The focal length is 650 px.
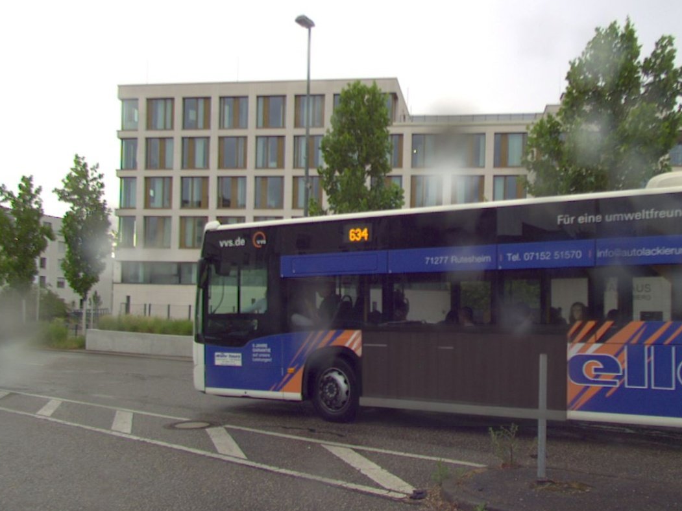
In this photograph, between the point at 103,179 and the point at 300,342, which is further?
the point at 103,179

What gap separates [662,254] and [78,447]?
24085 millimetres

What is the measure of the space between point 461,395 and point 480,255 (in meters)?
1.69

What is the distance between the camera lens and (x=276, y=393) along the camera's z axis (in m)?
9.16

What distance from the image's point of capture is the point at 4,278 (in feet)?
99.7

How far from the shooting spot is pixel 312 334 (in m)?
8.89

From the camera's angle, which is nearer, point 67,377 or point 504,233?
point 504,233

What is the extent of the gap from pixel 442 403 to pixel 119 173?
177 ft

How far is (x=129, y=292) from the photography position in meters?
56.2

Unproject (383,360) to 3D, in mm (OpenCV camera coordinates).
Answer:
(563, 1344, 8418)

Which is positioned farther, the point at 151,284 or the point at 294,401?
the point at 151,284

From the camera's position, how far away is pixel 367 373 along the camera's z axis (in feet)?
27.7

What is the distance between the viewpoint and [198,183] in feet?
185

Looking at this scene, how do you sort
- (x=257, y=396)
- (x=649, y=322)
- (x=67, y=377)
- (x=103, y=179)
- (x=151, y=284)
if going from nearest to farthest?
(x=649, y=322)
(x=257, y=396)
(x=67, y=377)
(x=103, y=179)
(x=151, y=284)

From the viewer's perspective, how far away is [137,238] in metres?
56.4

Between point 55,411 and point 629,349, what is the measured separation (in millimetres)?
8603

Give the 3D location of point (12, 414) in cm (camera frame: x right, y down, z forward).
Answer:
(-498, 236, 1000)

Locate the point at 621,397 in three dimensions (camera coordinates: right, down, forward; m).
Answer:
(3.10, 1.52, 6.87)

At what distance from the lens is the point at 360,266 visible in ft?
28.3

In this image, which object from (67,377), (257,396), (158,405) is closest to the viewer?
(257,396)

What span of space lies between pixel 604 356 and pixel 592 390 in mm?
400

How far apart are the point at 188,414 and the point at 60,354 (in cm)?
1675

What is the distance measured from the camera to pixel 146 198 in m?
56.7
